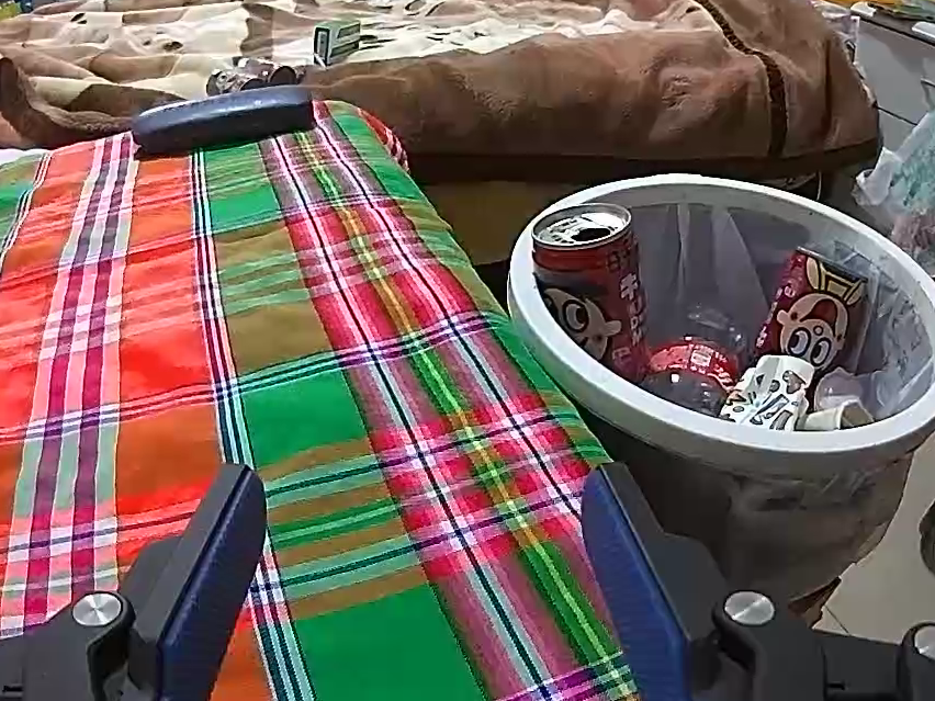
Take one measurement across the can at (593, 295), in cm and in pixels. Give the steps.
Actual span ~ 4.4 cm
Endpoints: (546, 302), (641, 289)
Span in the image = sqrt((641 - 546)**2 + (302 - 289)**2) = 96 px
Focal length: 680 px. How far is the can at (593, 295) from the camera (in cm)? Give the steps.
Distance from the camera = focal length * actual span / span in the image = 680 * 4.4 / 96 = 31.2 cm
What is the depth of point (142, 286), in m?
0.33
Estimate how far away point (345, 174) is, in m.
0.43
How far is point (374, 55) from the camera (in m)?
0.97
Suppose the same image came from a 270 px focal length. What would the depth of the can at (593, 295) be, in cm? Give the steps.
Distance from the camera = focal length * actual span / span in the image = 270 * 4.4 / 96 = 12.4 cm
